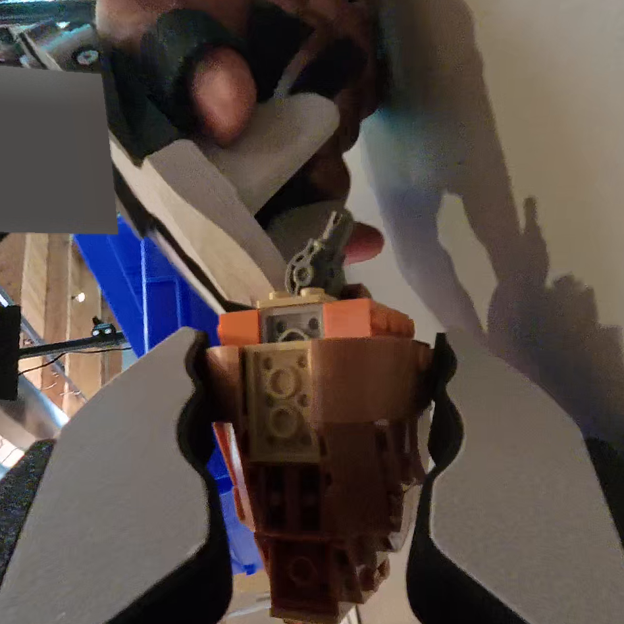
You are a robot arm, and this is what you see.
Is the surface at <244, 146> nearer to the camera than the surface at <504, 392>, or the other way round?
It's the surface at <504, 392>.

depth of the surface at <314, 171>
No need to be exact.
About 19 cm from the camera.

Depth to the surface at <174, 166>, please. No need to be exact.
Roughly 14 cm from the viewpoint.

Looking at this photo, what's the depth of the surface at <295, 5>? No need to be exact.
Around 20 cm.

